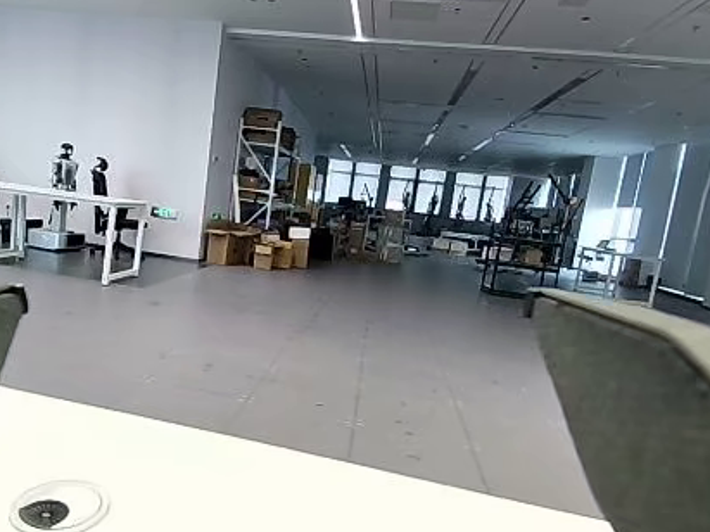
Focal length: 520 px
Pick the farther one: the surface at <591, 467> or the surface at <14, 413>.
surface at <14, 413>

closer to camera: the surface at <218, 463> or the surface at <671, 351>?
surface at <671, 351>

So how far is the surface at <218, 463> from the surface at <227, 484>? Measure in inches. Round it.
1

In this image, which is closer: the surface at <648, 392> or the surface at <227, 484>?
surface at <648, 392>

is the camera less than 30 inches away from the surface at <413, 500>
Yes.

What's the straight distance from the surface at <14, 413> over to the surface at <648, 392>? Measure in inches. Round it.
20

